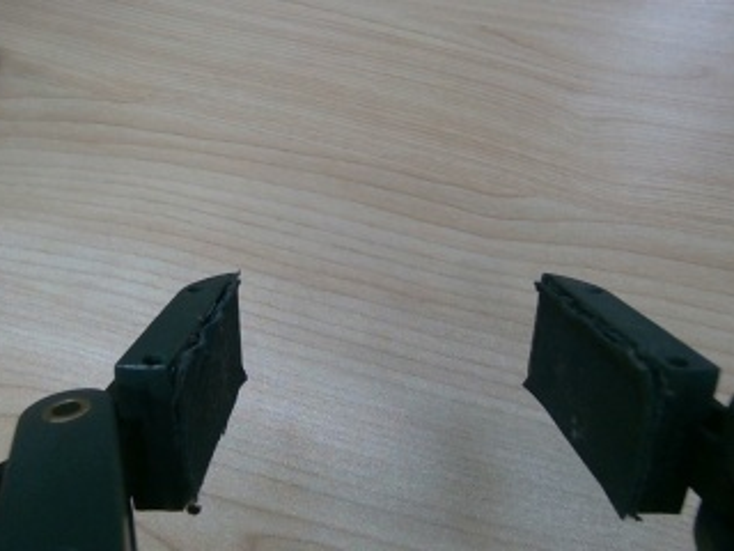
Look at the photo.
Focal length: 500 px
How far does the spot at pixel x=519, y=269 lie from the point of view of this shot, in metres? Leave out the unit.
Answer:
0.161
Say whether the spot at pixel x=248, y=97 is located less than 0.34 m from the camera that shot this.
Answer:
Yes.
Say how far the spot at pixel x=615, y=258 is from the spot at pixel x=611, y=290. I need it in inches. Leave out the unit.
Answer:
0.5
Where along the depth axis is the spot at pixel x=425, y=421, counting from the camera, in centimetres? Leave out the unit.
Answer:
13.6
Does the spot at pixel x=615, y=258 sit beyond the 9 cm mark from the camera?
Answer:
Yes.
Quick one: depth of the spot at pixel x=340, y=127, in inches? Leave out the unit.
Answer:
7.6
